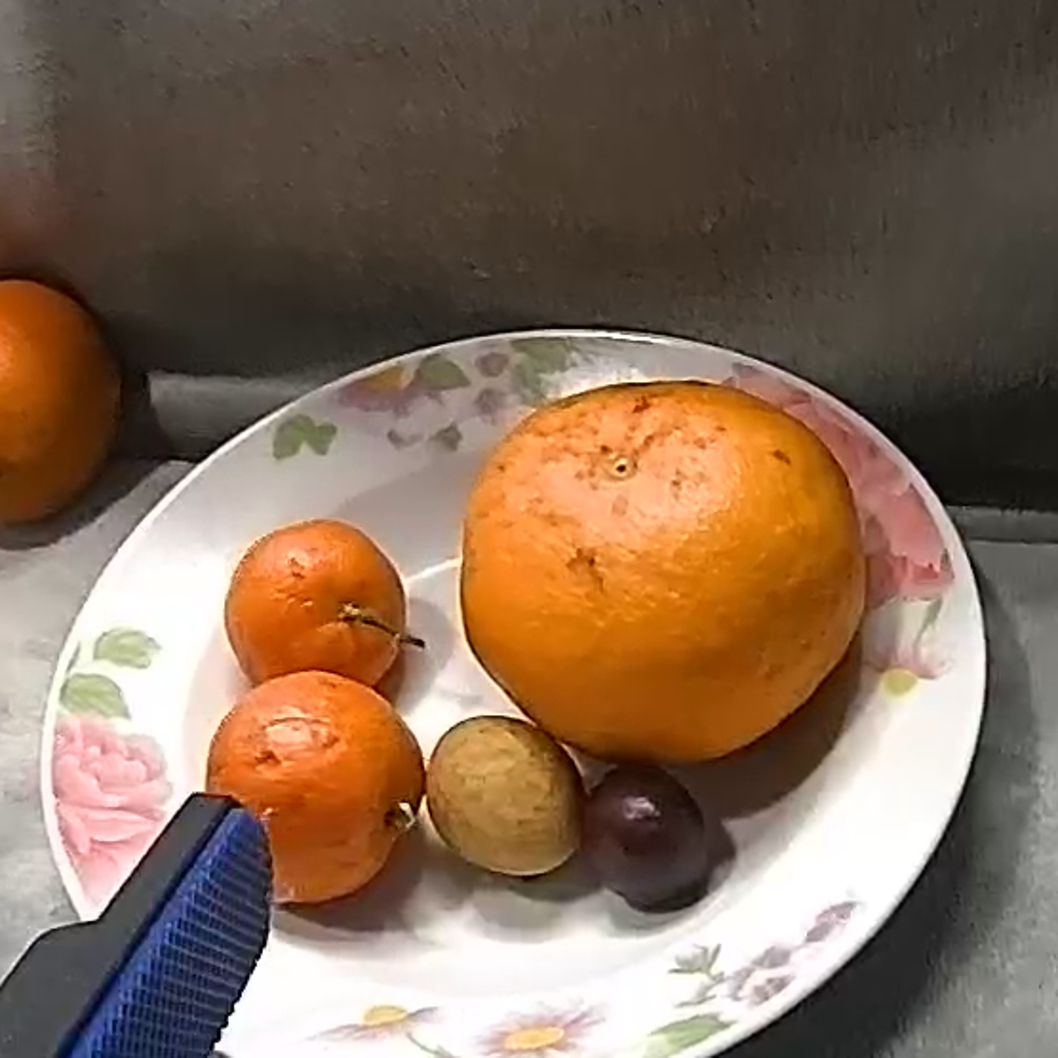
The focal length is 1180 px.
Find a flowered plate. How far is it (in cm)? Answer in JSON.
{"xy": [438, 986], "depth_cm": 17.8}
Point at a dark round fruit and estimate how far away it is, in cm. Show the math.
Location: (649, 842)
Opposite edges: (593, 785), (699, 892)
Span in pixels = sqrt((699 - 593)^2 + (892 - 785)^2) = 151 px
Real span: about 2.5 cm
Depth = focal length * real span / span in pixels = 1180 * 2.5 / 151 = 19.5 cm
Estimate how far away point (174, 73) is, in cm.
22.5
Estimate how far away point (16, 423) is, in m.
0.27
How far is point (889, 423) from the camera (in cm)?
25.3
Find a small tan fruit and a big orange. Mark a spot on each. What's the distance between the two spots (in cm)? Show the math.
Small tan fruit: at (501, 790), depth: about 19.1 cm
Big orange: at (661, 592), depth: about 18.0 cm
Offset across the image: about 4.4 cm
Depth offset = 19.1 - 18.0 = 1.1 cm
Total distance = sqrt(offset across the image^2 + depth offset^2) = sqrt(4.4^2 + 1.1^2) = 4.5 cm
